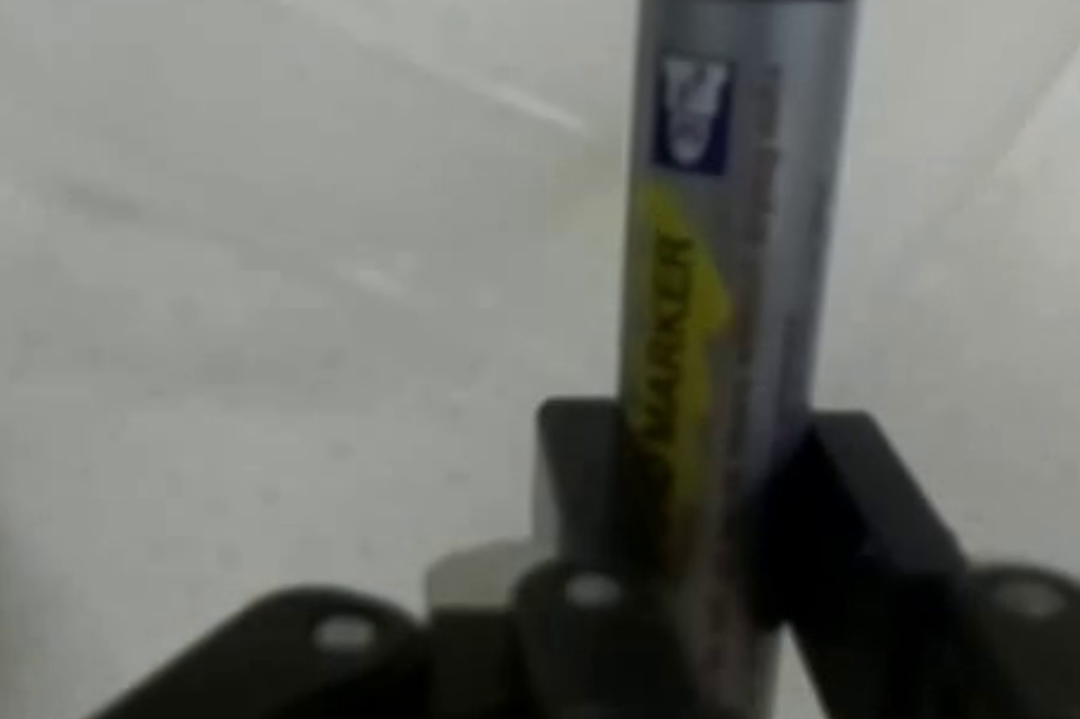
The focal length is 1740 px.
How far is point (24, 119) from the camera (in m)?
0.29
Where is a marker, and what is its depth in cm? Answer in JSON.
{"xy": [746, 3], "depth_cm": 13.9}
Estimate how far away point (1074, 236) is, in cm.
29.8
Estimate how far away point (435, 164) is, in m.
0.29
